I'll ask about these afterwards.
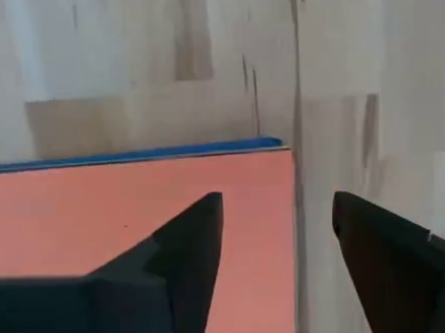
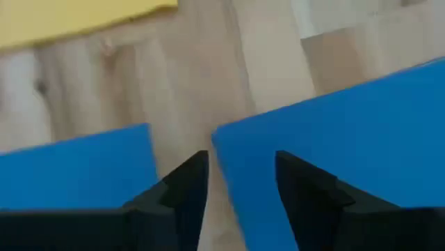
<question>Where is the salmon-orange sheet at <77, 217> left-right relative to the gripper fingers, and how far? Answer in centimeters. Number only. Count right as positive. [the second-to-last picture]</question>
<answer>-9.5</answer>
